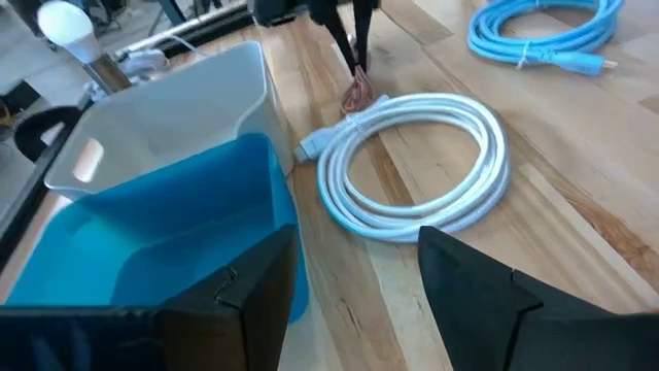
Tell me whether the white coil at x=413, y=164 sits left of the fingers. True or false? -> false
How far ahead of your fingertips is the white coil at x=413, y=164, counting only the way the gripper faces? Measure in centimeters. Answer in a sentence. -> The fingertips would draw level with the white coil at x=413, y=164 after a forward move of 16.9 cm.
